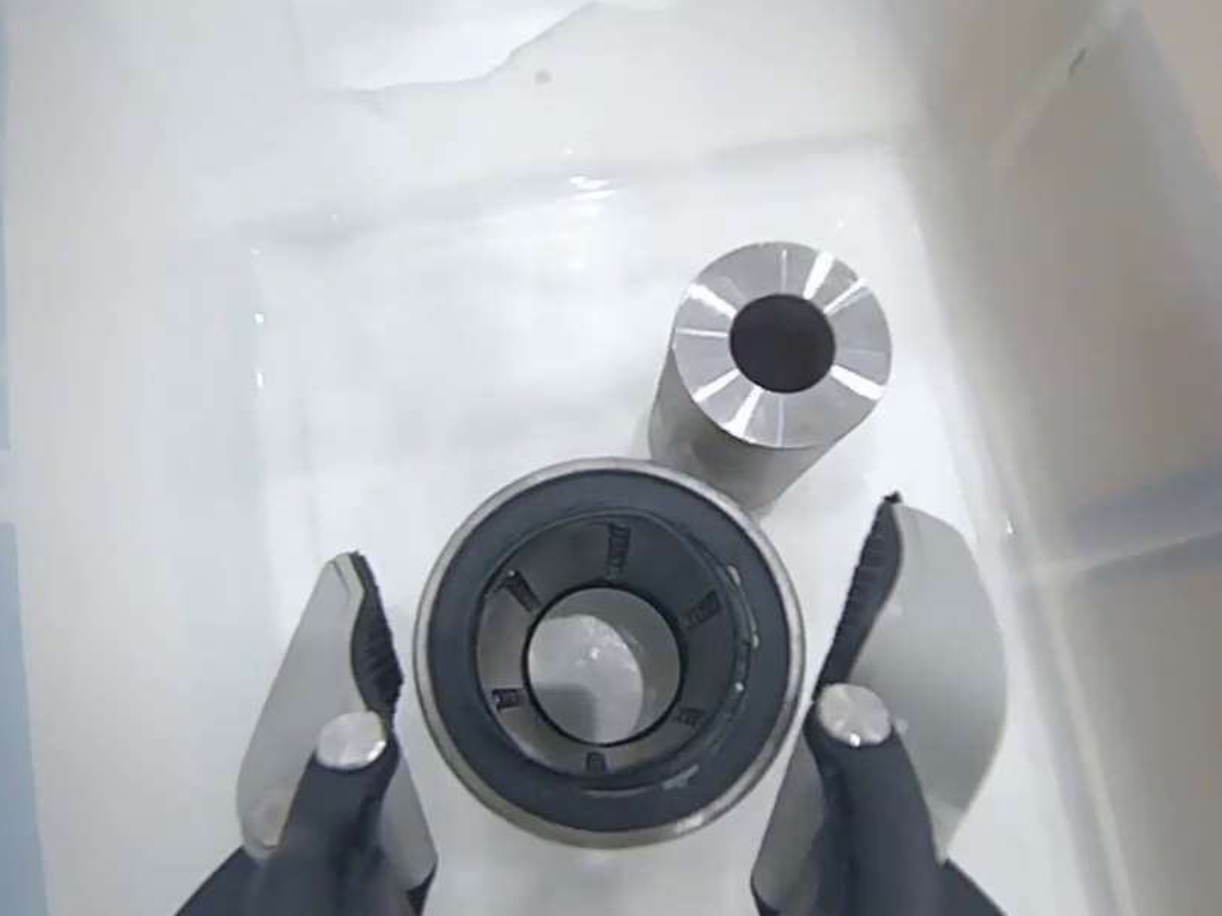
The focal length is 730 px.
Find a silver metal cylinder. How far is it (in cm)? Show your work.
Location: (776, 387)
Edges: (673, 323), (863, 417)
Size in pixels = sqrt((863 - 673)**2 + (417 - 323)**2) = 212 px
Actual size ~ 3.6 cm
Depth = focal length * actual size / size in pixels = 730 * 3.6 / 212 = 12.4 cm
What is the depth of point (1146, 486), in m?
0.131
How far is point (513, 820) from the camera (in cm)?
9.1
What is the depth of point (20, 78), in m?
0.113
